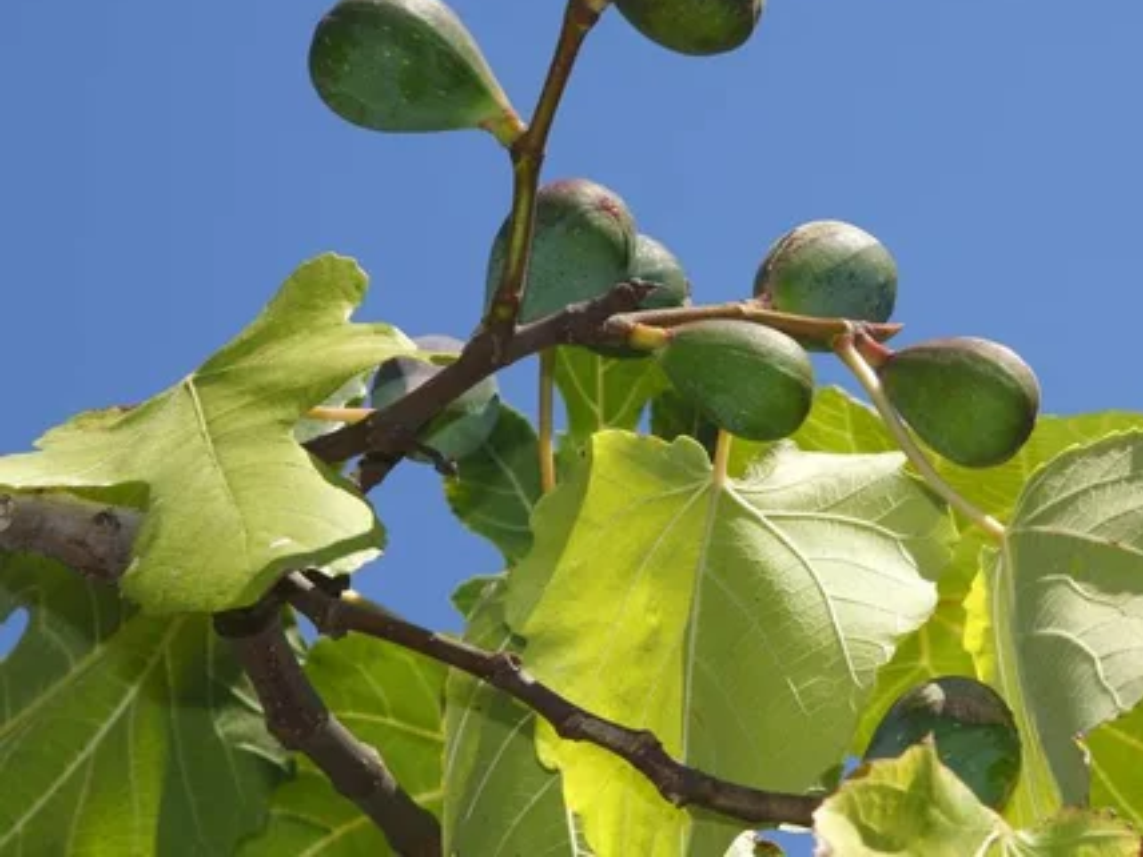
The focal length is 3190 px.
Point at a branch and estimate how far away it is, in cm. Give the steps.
Position in the image: (554, 708)
Opposite edges: (287, 580), (810, 820)
Apparent span = sqrt((810 - 287)^2 + (820 - 580)^2) = 575 px
Real span: about 13.8 cm
Depth = focal length * real span / apparent span = 3190 * 13.8 / 575 = 76.6 cm
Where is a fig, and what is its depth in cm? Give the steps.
Position in the image: (404, 65)
Opposite edges: (319, 25), (516, 116)
Apparent span = sqrt((516 - 319)^2 + (116 - 25)^2) = 217 px
Real span: about 5.4 cm
Depth = focal length * real span / apparent span = 3190 * 5.4 / 217 = 79.4 cm
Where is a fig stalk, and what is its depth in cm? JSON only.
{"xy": [540, 137], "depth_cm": 75.9}
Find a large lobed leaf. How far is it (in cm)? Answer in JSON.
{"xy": [1098, 594], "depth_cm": 79.9}
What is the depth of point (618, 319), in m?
0.793
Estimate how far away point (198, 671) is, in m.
0.876
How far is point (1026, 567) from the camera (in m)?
0.815
